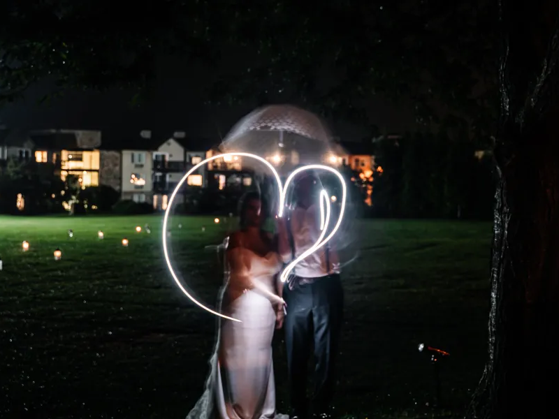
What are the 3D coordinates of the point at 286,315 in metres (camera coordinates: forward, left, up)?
(7.10, -0.06, -1.04)

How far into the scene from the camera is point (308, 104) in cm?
1140

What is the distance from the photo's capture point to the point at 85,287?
55.5 ft

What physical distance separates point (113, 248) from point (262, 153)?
58.6 ft

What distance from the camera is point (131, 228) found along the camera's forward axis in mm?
42107

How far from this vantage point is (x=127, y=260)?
23.5 metres

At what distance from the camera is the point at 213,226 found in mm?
44107

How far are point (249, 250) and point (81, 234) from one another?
31.3 metres

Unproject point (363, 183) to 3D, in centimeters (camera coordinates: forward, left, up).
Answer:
(7118, -814, 255)

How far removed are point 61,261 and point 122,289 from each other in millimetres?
7123

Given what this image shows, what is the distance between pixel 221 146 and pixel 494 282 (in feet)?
17.5

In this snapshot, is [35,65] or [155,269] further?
[155,269]

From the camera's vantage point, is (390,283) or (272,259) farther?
(390,283)

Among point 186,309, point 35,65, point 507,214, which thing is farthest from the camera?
point 186,309

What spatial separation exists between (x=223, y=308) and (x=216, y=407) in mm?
874

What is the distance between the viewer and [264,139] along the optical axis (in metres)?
11.6

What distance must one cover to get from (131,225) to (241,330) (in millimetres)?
40065

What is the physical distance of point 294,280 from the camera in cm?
686

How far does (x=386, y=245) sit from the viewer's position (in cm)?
3166

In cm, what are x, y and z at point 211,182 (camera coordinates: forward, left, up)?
(6130, 574, 227)

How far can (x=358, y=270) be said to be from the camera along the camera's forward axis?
70.9ft

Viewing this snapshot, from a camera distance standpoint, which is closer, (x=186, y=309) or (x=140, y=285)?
(x=186, y=309)

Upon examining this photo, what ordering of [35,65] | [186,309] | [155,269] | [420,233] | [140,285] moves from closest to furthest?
[35,65], [186,309], [140,285], [155,269], [420,233]
